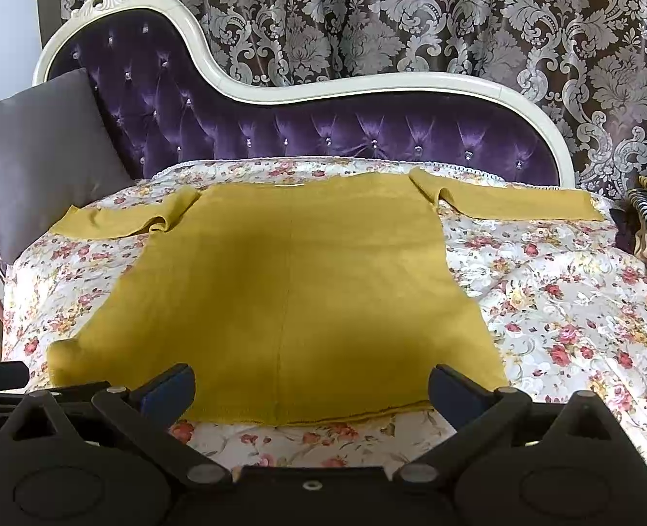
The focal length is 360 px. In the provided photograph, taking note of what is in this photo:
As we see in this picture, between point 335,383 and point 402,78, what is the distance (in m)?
0.60

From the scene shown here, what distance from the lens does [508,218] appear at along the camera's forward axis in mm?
493

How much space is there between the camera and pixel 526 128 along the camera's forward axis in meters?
0.56

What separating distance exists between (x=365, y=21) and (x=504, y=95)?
11.64 inches

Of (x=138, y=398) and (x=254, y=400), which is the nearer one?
(x=138, y=398)

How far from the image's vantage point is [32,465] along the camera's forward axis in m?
0.04

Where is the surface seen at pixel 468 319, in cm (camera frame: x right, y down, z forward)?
(13.4, 5.1, 31.2)

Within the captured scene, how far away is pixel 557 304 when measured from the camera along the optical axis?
0.33 meters

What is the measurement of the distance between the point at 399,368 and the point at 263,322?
0.418 feet

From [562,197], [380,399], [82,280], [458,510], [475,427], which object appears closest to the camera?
[458,510]

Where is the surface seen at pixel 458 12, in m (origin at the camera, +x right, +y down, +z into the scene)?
(0.254, -0.474, 0.522)

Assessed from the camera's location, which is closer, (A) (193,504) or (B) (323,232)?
(A) (193,504)

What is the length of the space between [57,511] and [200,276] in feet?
1.20

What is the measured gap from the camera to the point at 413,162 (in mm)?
643

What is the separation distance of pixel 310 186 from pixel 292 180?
0.180ft

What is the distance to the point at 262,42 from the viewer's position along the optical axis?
27.46 inches

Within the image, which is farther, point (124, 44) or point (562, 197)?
point (124, 44)

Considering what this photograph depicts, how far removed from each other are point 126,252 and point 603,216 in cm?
78.9

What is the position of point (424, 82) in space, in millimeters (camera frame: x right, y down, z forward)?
(192, -346, 609)

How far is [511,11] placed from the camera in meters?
0.46

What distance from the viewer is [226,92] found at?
759 millimetres

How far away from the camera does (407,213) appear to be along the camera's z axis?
1.587 feet

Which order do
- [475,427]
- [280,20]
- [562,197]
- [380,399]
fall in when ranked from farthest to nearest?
[280,20], [562,197], [380,399], [475,427]
